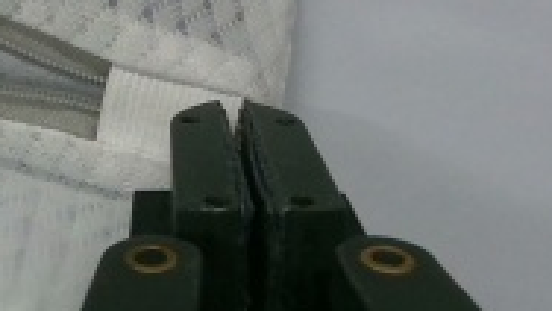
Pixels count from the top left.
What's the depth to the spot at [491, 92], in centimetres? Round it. 14 cm
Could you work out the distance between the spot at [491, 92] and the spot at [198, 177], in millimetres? 85 mm
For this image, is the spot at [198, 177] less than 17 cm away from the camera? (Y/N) Y
